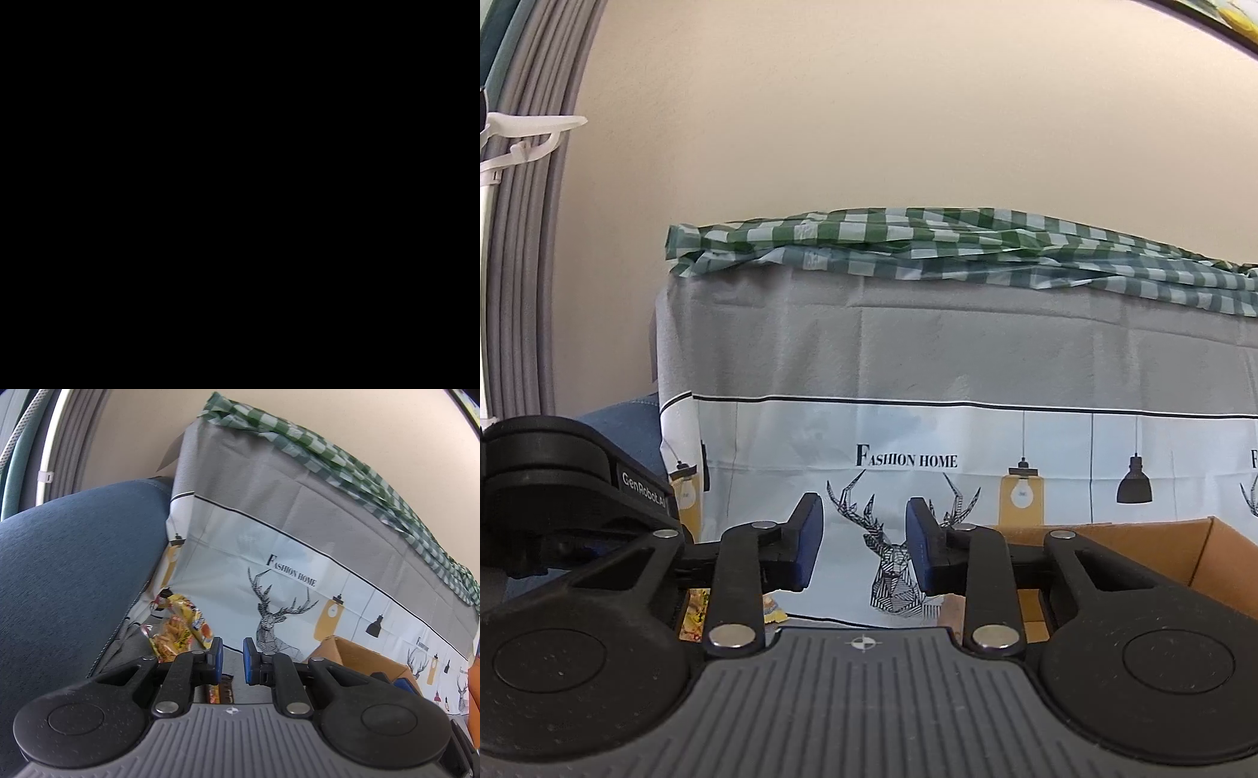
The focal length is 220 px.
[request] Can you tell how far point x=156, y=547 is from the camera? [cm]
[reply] Maybe 34.5 centimetres.
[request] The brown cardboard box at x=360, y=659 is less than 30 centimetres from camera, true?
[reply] no
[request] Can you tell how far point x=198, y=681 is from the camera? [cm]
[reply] The camera is 9.5 centimetres from point x=198, y=681.
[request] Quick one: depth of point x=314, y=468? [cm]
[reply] The depth is 42.8 centimetres.
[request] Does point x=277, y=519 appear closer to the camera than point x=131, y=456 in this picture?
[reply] yes
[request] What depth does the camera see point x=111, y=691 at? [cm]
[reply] I'd say 6.1 centimetres.
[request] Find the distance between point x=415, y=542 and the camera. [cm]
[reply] Maybe 49.2 centimetres.
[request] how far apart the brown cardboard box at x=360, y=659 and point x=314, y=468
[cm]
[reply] About 41.6 centimetres, straight-line.
